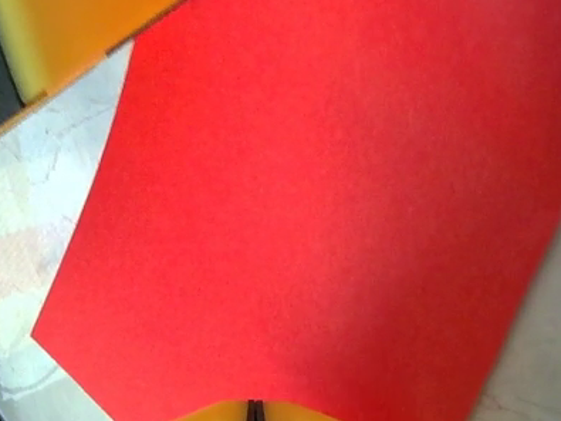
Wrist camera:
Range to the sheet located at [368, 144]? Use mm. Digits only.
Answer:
86
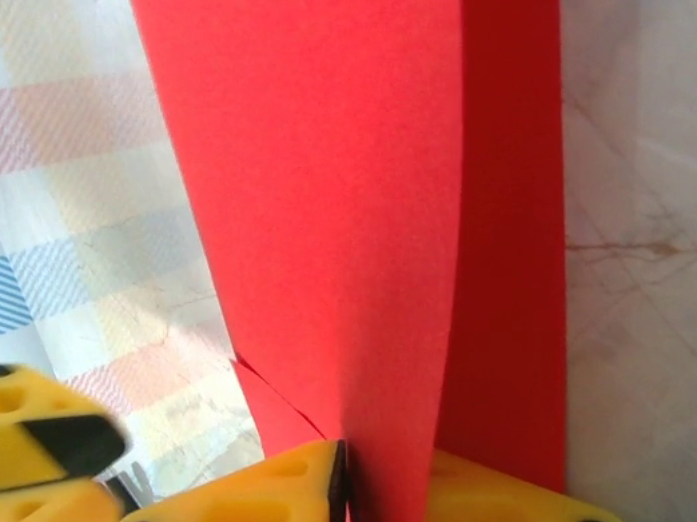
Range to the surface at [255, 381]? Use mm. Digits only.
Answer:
135
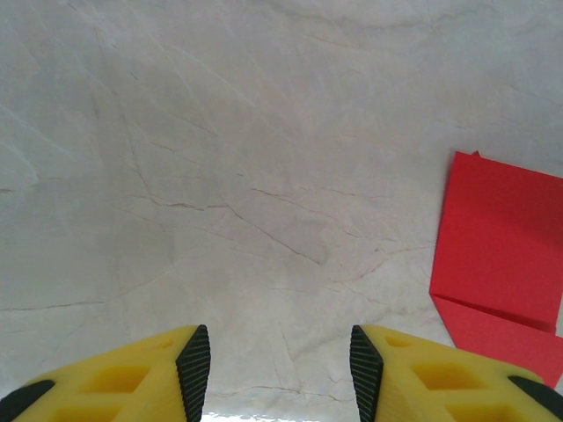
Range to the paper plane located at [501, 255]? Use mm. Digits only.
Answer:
228
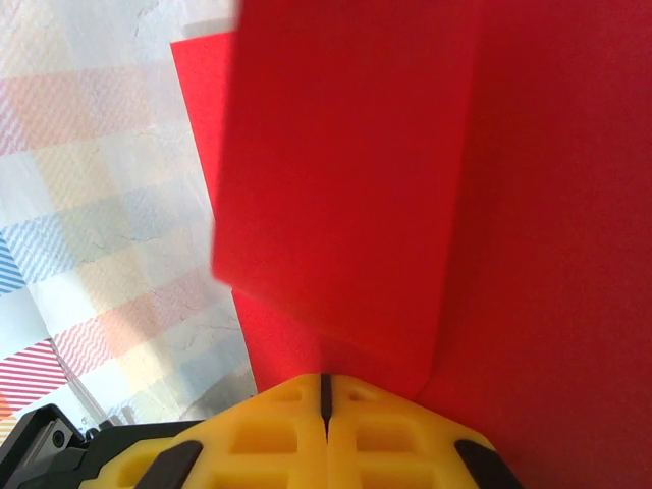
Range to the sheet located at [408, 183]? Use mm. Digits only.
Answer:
57
